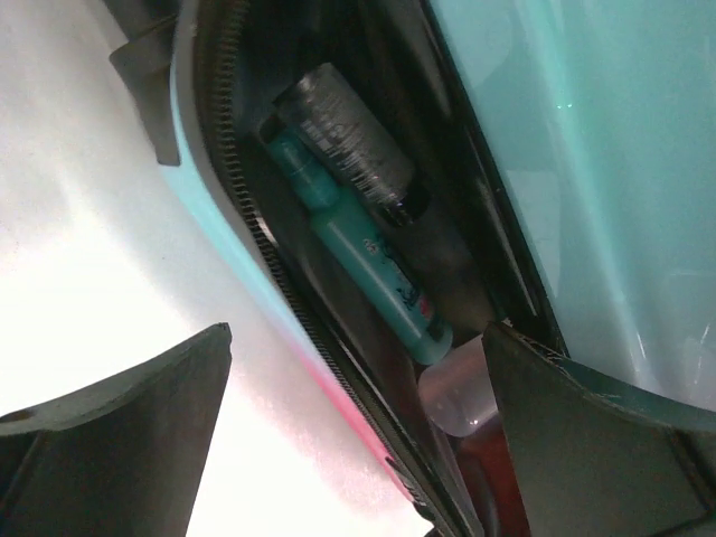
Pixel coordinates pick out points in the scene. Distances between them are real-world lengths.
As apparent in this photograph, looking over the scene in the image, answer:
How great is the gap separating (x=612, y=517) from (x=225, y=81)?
0.388ft

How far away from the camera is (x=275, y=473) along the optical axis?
0.911 feet

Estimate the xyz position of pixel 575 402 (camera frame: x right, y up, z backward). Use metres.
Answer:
(0.044, -0.025, -0.086)

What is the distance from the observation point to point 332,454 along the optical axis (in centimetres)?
30.6

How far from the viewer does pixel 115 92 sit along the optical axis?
0.585 feet

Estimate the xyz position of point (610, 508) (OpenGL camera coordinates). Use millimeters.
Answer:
(44, -40, -74)

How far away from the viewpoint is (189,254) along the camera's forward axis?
0.212m

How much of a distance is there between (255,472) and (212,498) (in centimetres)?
2.8

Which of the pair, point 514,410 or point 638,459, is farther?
point 514,410

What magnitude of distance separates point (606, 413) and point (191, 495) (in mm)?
103

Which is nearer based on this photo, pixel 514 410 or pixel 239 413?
pixel 514 410

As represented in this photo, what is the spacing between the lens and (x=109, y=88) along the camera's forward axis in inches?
6.96

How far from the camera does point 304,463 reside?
0.292 m

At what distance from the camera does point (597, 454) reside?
3.07 inches

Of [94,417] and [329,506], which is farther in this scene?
[329,506]

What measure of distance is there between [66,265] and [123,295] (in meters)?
0.026

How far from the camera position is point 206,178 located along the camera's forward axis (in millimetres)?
108

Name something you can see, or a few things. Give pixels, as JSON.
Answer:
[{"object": "translucent cap", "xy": [459, 392]}, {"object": "teal bottle", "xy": [369, 269]}, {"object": "dark-capped clear bottle", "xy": [347, 139]}]
